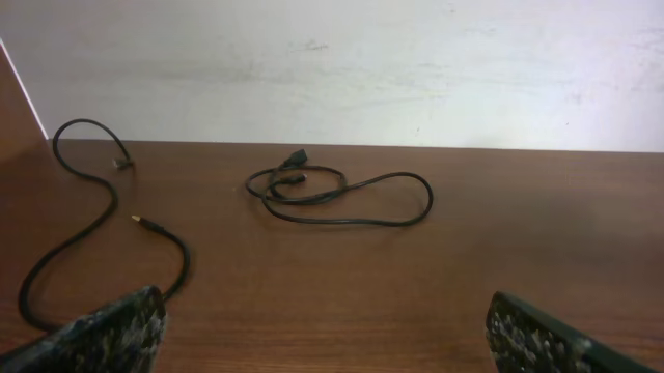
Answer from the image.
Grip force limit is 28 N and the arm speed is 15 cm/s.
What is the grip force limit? 28 N
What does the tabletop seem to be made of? It seems to be made of wood or a wood-look laminate.
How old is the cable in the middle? Can't tell from the photo.
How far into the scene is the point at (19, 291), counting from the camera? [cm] approximately 31.3 cm
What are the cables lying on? They are lying on a brown, flat surface that looks like a tabletop.
